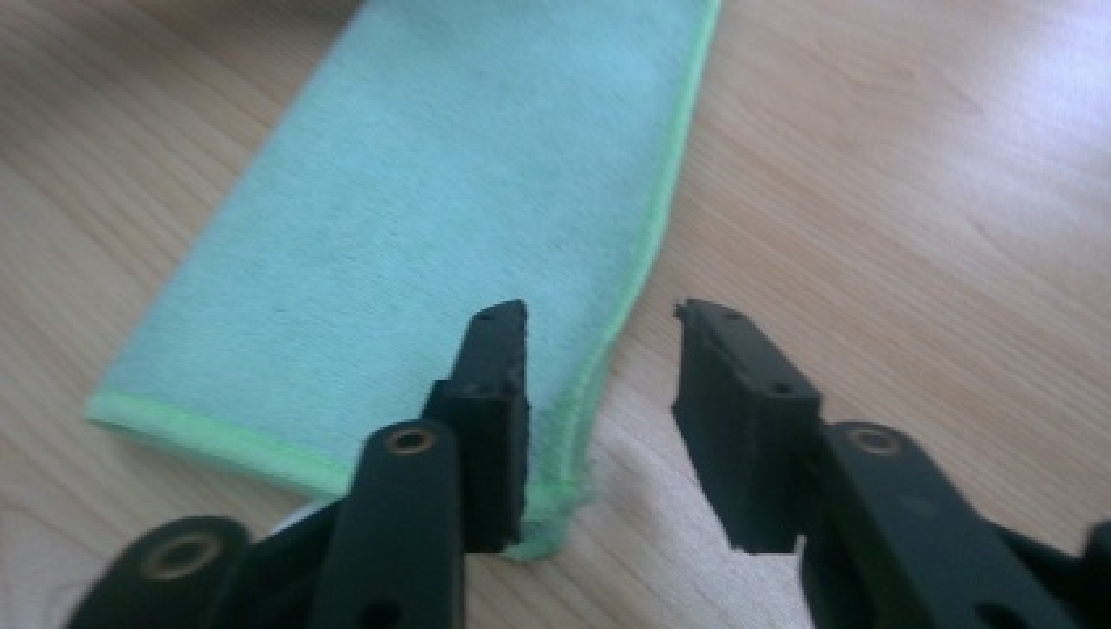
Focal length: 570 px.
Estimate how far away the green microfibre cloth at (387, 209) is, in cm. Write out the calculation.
Actual size ~ 13.4 cm
Edges: (249, 168), (641, 285)
Size in the image = sqrt((641 - 249)**2 + (285 - 168)**2) = 409 px
Distance = focal length * actual size / size in the image = 570 * 13.4 / 409 = 18.7 cm
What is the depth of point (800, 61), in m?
0.210
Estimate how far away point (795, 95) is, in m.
0.201
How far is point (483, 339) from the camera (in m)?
0.090
